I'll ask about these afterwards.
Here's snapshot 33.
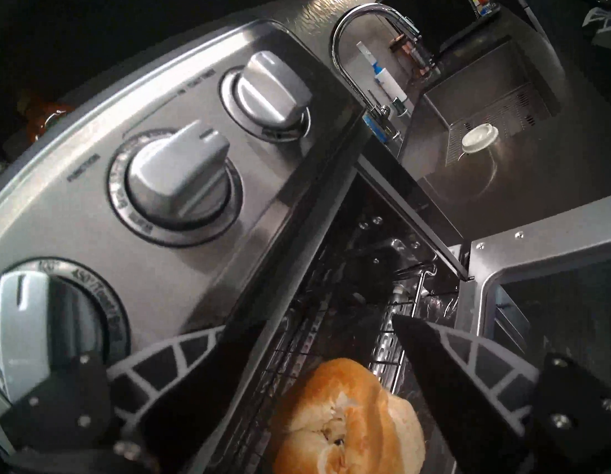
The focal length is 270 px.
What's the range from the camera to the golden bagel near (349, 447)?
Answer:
The scene depth at the golden bagel near (349, 447) is 12.2 cm.
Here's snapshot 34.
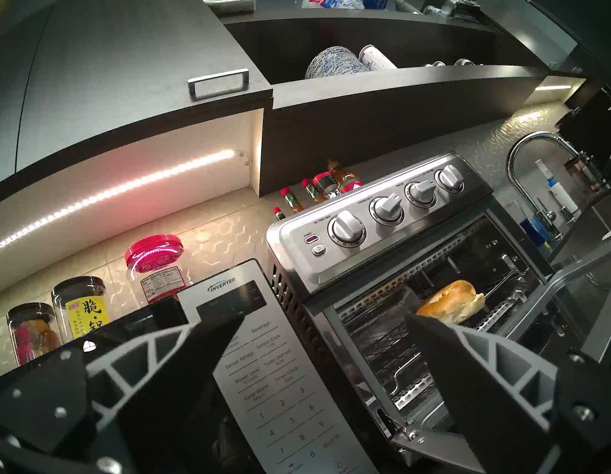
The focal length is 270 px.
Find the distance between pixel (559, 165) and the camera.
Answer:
The camera is separated from pixel (559, 165) by 118.8 cm.
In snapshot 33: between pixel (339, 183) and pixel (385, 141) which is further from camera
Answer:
Between pixel (339, 183) and pixel (385, 141), the object deeper in the scene is pixel (385, 141).
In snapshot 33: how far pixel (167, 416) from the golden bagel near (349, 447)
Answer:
As the crow flies, pixel (167, 416) to the golden bagel near (349, 447) is 10.1 cm.
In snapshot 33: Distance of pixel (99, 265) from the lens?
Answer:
The depth of pixel (99, 265) is 8.0 cm.
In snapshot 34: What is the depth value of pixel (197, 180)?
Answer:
The camera is separated from pixel (197, 180) by 66.3 cm.
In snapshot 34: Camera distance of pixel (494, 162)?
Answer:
Pixel (494, 162) has a depth from the camera of 110.3 cm.
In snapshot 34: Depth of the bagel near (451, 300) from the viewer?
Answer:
The distance from the camera to the bagel near (451, 300) comes out to 32.6 cm.
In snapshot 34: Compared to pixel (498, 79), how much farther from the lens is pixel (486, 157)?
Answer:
The front-to-back separation from pixel (498, 79) back to pixel (486, 157) is 21.8 cm.
